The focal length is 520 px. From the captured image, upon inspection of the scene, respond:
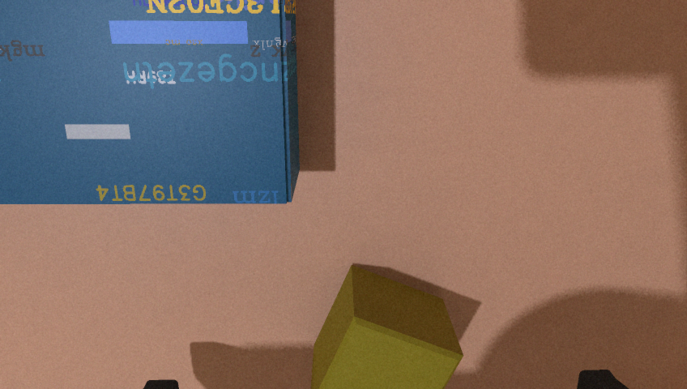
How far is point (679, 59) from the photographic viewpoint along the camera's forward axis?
129 millimetres

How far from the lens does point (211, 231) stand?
0.469ft

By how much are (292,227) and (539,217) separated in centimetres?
6.8

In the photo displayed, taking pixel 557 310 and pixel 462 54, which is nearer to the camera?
pixel 462 54

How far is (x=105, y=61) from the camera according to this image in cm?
10.3

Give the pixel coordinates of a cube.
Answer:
(384,338)

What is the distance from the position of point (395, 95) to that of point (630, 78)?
5.9cm

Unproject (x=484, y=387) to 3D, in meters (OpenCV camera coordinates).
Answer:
(0.044, 0.060, 0.161)

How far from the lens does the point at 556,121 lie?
0.439 feet

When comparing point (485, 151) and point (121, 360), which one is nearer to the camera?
point (485, 151)

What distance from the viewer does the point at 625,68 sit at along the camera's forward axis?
0.130 m

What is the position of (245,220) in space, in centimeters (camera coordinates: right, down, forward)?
(-2.7, 0.7, 14.2)

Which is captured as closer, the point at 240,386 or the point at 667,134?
the point at 667,134

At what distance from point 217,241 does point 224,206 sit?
0.011 meters

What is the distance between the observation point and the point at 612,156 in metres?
0.137

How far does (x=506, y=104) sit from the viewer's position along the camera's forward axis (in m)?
0.132

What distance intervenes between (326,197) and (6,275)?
0.307ft

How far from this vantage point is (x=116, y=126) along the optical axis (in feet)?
0.350
